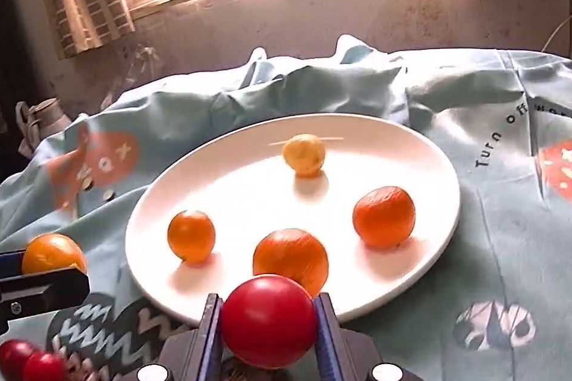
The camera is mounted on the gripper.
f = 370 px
> Seen from behind a backlit sign showing this photo, does the red fruit located at (43, 374) appear to the right or left of the red cherry tomato located at (267, 319)?
right
> If this were one lens of a stereo pair, which would show the larger disparity between left and right images: the red fruit located at (43, 374) or the red cherry tomato located at (267, 319)?
the red cherry tomato
> If we keep only the pixel columns to the right of the red fruit located at (43, 374)'s center, is the red cherry tomato located at (267, 319)'s center kept?
yes
